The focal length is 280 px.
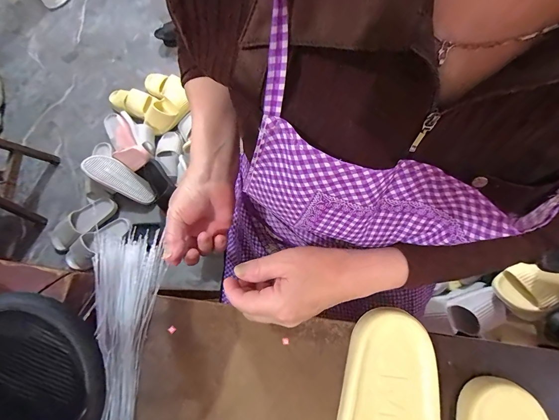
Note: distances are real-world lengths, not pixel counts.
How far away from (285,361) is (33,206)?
1.286 m

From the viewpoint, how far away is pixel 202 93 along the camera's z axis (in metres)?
0.327

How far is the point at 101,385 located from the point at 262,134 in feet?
0.669

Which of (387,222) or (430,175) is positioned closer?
(430,175)

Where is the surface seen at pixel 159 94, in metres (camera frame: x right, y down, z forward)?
(-0.546, -0.525, 1.261)

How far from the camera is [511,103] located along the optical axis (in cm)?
15.5

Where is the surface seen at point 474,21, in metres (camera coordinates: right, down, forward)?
(0.092, -0.089, 0.131)

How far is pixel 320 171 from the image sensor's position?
190mm

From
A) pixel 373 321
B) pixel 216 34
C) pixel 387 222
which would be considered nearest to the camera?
pixel 216 34

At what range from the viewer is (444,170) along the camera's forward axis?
194 mm

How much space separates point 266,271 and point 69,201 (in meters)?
1.257

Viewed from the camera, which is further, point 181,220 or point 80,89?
point 80,89

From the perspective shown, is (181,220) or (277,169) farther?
(181,220)

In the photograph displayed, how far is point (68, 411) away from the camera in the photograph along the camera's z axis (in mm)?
173

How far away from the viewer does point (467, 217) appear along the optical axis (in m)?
0.206

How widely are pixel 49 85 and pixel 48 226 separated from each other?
713 millimetres

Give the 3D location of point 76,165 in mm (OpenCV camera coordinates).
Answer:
(-859, -186, 1174)

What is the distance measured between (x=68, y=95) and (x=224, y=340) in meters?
1.527

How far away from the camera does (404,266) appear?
0.251m

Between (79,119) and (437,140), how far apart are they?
1532mm

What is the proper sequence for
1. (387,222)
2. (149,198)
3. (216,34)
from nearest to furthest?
(216,34), (387,222), (149,198)

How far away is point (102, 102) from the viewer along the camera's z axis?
1314 mm

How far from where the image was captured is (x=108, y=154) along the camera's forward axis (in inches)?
48.00
